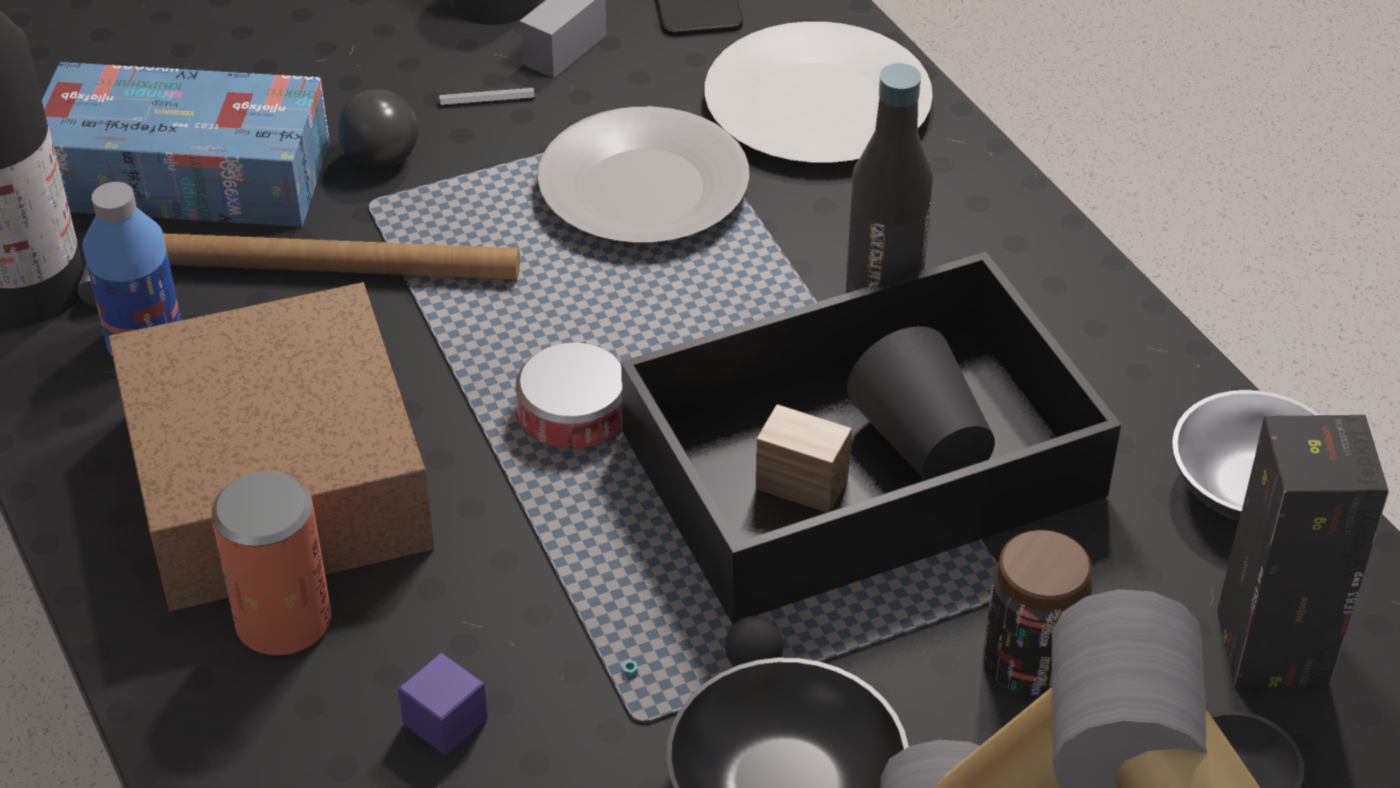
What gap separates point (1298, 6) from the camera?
3481 millimetres

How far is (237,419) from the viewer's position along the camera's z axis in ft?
5.473

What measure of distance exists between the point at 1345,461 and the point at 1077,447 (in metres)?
0.230

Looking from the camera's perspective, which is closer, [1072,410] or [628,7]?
[1072,410]

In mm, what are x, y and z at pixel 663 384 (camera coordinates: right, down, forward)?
(-27, -7, 1744)

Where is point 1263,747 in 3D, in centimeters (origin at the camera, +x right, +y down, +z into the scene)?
(37.1, 23.3, 156.2)

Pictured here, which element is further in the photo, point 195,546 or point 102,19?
point 102,19

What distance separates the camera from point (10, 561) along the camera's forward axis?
2.719 m

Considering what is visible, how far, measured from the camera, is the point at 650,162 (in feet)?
6.526

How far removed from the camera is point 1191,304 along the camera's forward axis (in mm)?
3027

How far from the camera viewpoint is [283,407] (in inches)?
66.01

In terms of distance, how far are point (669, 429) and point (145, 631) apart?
389 mm

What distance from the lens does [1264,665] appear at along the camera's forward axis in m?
1.591

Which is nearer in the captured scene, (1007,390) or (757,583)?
(757,583)

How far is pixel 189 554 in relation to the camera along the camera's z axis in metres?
1.620

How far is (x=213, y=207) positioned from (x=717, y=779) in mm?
692

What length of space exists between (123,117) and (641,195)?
426mm

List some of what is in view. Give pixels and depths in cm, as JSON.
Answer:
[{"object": "block", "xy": [802, 458], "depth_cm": 168.3}]
